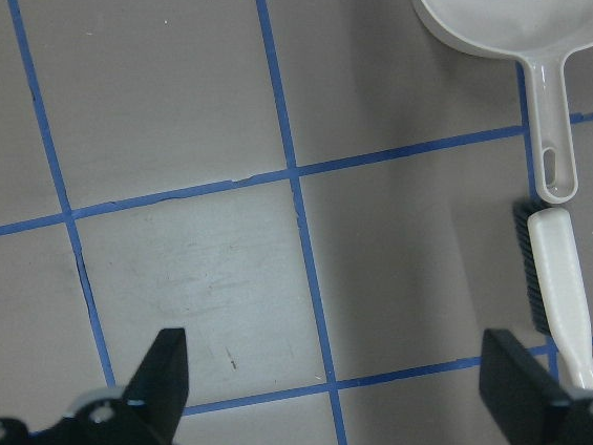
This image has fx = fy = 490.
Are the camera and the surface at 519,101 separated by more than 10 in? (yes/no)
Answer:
Yes.
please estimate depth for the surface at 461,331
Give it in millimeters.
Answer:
526 mm.
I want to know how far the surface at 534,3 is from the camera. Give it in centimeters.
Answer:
46.8 cm.
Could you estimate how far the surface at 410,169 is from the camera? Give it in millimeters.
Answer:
500 mm.
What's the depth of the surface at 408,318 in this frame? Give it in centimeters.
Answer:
52.5 cm.
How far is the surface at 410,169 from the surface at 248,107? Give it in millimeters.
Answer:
176 mm.
